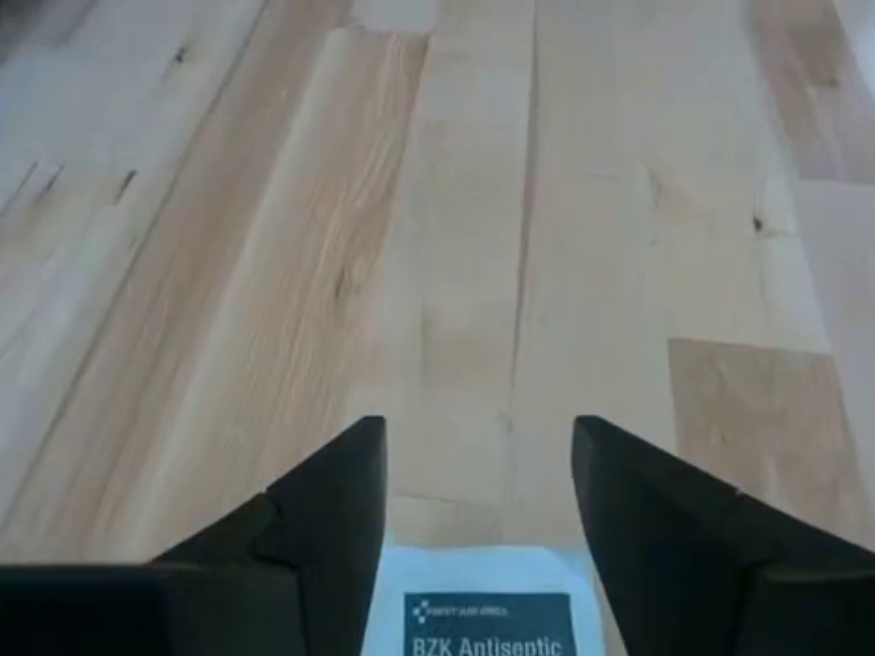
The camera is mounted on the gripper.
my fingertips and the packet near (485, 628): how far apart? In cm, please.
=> Approximately 4.8 cm.
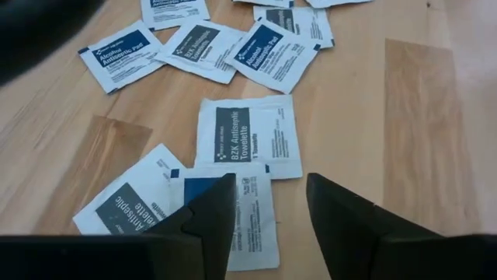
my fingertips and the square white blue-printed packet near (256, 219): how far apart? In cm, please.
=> Approximately 2.1 cm.
